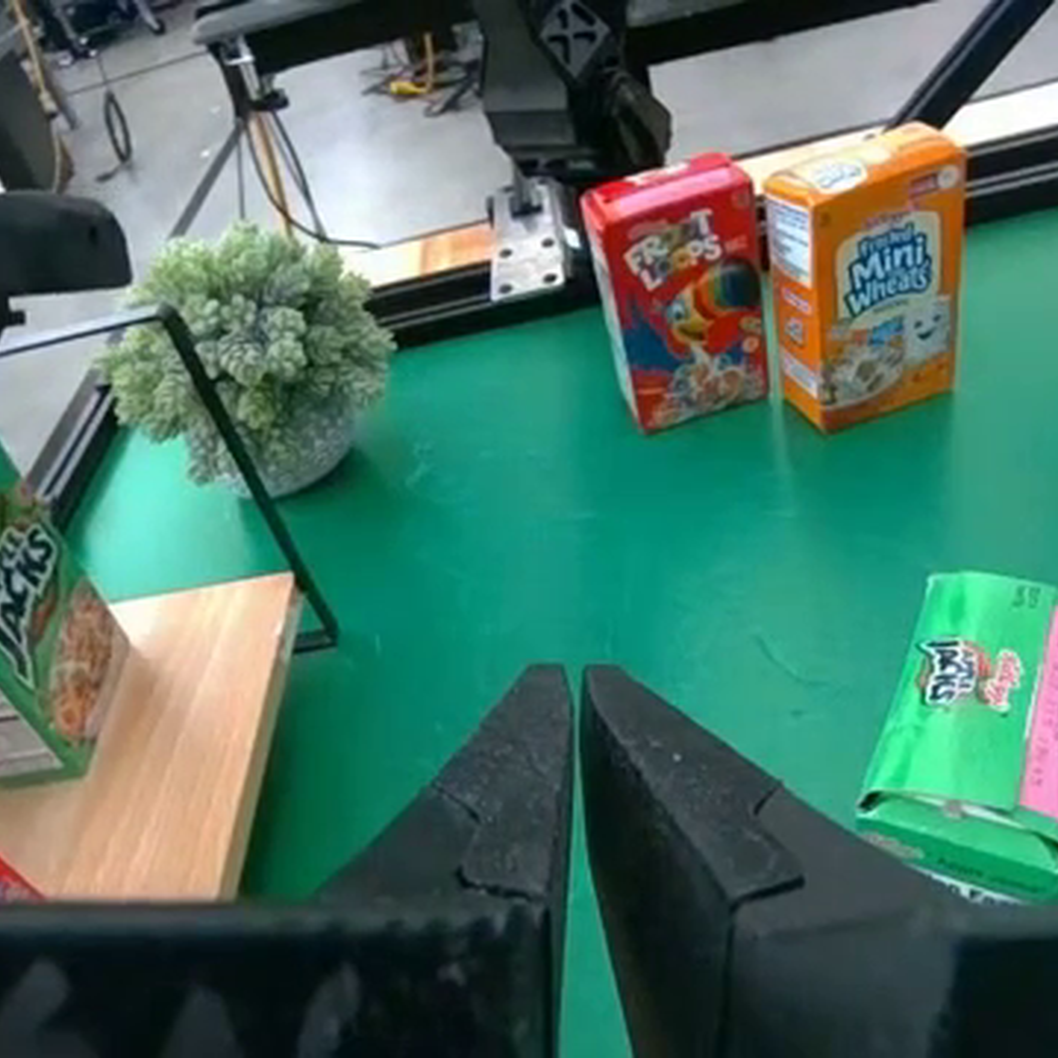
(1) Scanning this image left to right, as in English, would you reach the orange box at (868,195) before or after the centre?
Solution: after
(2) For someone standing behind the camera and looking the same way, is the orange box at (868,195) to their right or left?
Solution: right
